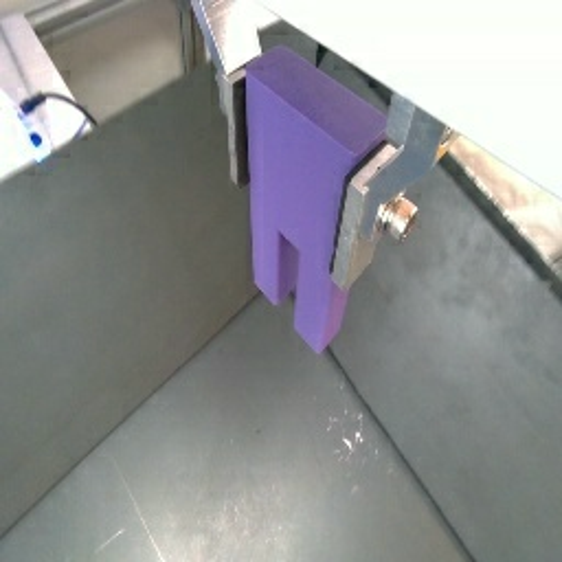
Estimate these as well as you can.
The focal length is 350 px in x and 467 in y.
Depth ordering question: point <49, 328> in front of point <273, 484> relative to the camera? Yes or no?
yes
Hey, which is nearer the camera, point <130, 150> or point <220, 455>? Answer in a sentence.
Point <130, 150> is nearer.
distance point <273, 484> and point <130, 150>
Use cm. Answer in a sentence.
I'd say 29.7 cm.
